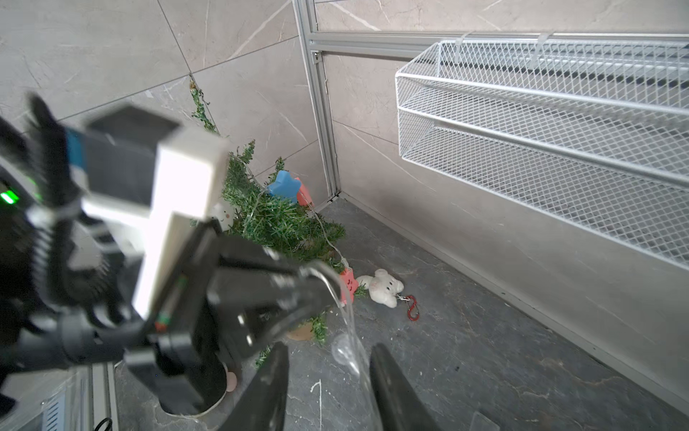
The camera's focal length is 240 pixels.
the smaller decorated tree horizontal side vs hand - Left.
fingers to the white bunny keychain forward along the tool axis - 33.5 centimeters.
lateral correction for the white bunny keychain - 10.8 centimeters right.
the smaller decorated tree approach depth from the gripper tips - 22.5 centimeters.
